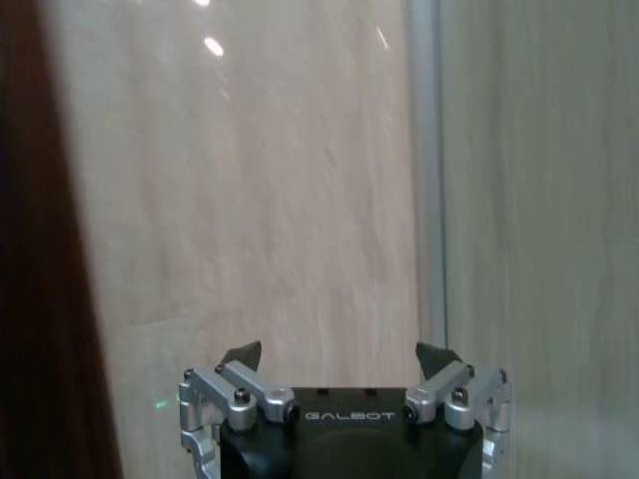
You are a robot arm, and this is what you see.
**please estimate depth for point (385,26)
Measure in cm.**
About 52.8 centimeters.

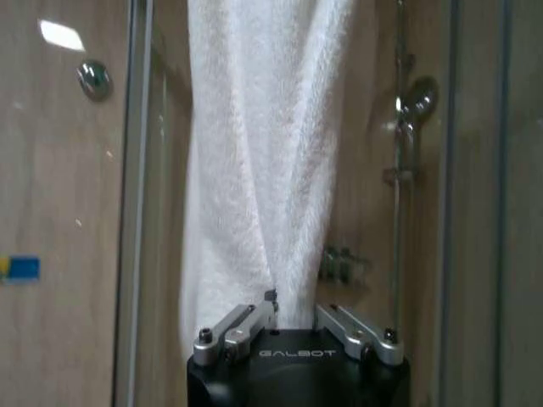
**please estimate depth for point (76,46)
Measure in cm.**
About 82.6 centimeters.

